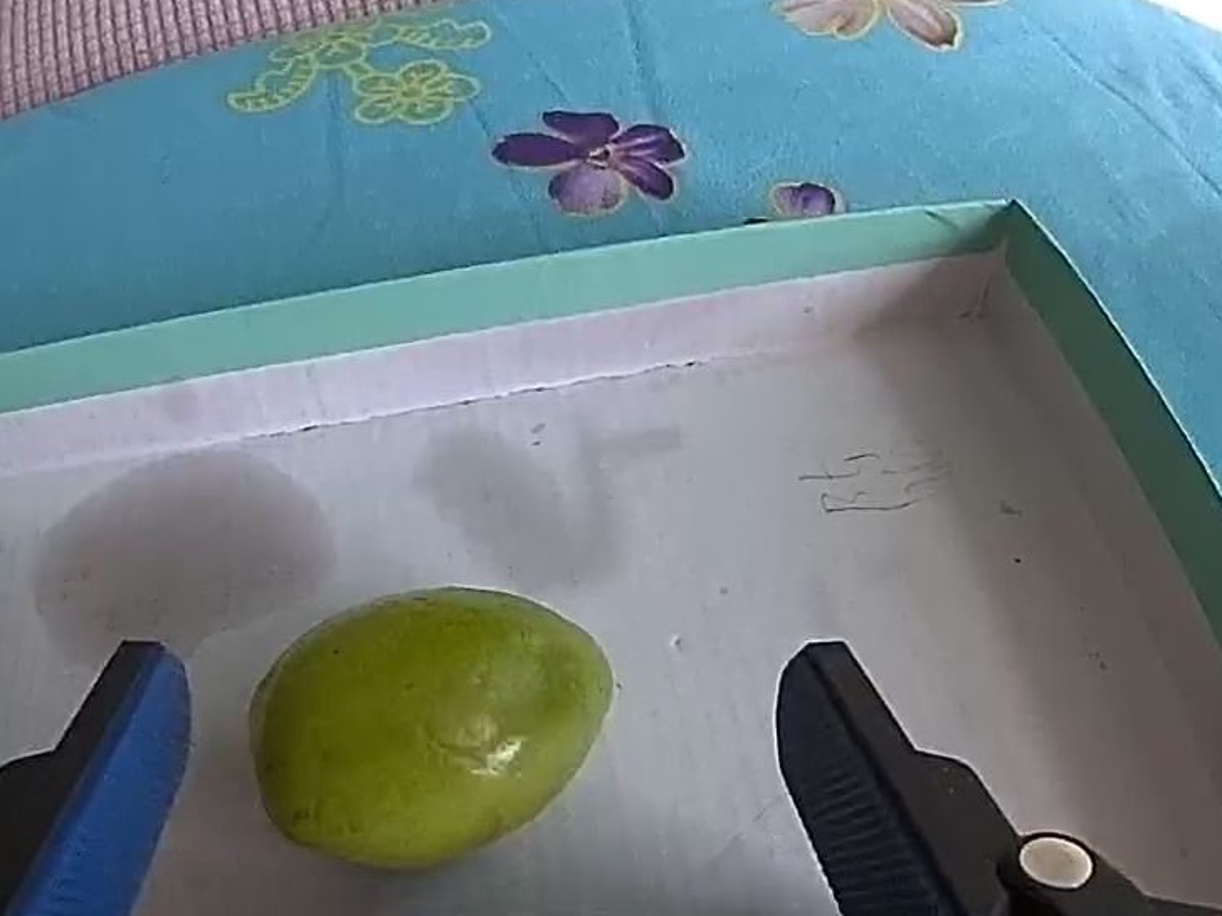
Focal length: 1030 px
Operator: Suppose the image is cut in two down the middle and only the left piece is saved. Is the smooth green oval fruit seen at (419, 725) in the saved piece?
(A) yes (B) no
Robot: (A) yes
Operator: To centre the smooth green oval fruit seen at (419, 725) in the shot, which way should the camera pan, left or right?
(A) left (B) right
Robot: (A) left
